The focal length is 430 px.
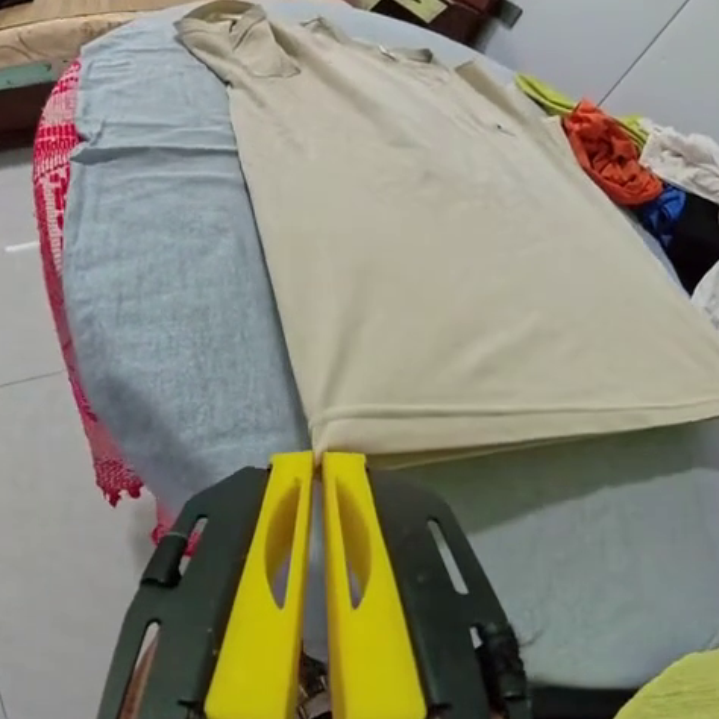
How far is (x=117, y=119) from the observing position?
379mm

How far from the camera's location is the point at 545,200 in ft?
2.012

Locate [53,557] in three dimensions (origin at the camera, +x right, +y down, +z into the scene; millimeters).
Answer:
(-791, 472, 837)

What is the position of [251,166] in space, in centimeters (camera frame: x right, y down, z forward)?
(-9.8, -19.0, 39.2)

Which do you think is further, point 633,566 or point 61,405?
point 61,405

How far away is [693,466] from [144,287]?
24.88 inches

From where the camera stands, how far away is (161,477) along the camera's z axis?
0.807 ft

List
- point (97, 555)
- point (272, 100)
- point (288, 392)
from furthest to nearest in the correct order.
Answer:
point (97, 555), point (272, 100), point (288, 392)

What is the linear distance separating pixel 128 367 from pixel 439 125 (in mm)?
590

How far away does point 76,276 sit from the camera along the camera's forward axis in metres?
0.264

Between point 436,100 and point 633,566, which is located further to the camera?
point 436,100

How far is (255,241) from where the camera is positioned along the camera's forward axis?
34.1 centimetres

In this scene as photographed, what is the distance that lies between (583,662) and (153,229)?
482 mm

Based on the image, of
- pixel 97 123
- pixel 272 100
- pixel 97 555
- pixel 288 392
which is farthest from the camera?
pixel 97 555

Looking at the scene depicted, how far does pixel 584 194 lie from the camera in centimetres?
70.7

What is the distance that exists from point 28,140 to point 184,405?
2.184m

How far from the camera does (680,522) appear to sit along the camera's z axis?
0.387 metres

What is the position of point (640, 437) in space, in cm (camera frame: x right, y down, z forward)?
(31.6, 6.9, 42.1)

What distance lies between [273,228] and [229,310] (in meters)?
0.096

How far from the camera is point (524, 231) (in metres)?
0.520

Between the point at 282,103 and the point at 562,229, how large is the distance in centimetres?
39.6

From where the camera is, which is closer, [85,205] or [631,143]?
[85,205]

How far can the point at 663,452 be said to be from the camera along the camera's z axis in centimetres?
43.0
